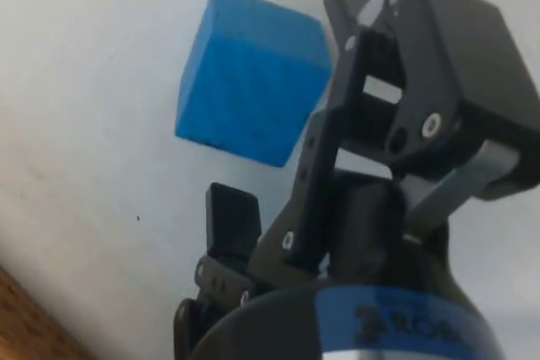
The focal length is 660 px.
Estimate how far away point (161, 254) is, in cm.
37.6
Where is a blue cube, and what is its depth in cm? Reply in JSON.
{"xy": [257, 72], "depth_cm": 25.1}
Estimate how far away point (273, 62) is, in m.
0.248
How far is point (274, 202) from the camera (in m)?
0.350
